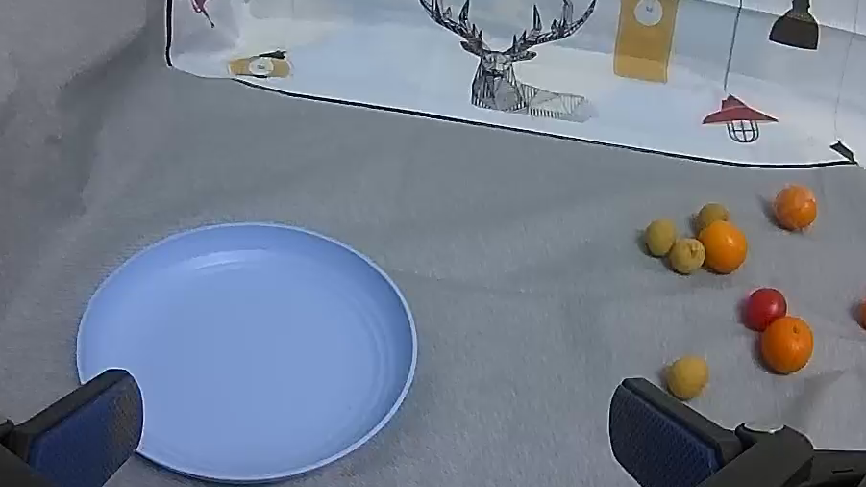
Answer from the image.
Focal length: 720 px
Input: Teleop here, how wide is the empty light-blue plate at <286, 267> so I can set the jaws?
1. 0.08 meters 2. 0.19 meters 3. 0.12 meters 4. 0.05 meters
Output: 2
